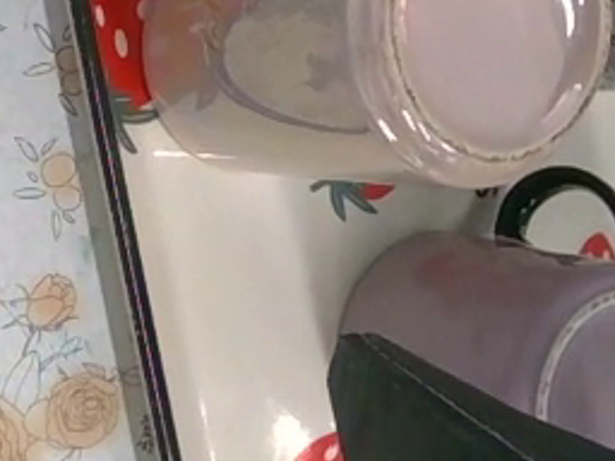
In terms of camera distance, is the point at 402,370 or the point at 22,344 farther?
the point at 22,344

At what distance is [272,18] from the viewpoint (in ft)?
0.908

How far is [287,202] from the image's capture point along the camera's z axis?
1.251 feet

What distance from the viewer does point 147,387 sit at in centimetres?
34.2

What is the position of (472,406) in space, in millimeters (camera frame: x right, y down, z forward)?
(17, 19, 119)

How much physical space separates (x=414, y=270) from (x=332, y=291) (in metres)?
0.030

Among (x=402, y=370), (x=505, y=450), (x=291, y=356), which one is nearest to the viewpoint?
(x=505, y=450)

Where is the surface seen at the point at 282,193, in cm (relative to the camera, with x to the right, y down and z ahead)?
(-1.1, -1.3, 38.0)

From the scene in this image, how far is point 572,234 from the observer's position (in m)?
0.458

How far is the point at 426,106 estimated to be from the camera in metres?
0.264

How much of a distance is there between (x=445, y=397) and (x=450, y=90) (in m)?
0.158

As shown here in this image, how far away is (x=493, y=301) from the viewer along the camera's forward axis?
1.166 feet

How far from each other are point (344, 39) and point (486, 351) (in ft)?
0.436

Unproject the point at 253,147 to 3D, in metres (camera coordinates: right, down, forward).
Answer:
(-0.017, -0.025, 0.320)

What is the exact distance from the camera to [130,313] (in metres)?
0.353

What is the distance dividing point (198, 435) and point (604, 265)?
143 millimetres

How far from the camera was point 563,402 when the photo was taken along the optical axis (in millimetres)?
341

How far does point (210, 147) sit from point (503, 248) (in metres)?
0.112

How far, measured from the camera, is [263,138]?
1.018ft

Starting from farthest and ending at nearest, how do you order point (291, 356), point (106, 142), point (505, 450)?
point (291, 356), point (106, 142), point (505, 450)

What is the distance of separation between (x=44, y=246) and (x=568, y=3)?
0.170 m
